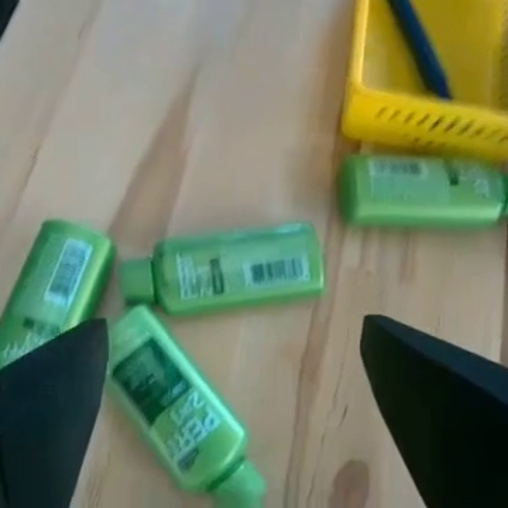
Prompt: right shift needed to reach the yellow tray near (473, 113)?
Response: yes

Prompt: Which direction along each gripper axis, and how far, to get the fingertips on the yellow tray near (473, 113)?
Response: right 4.5 inches, up 1.7 inches and forward 4.8 inches

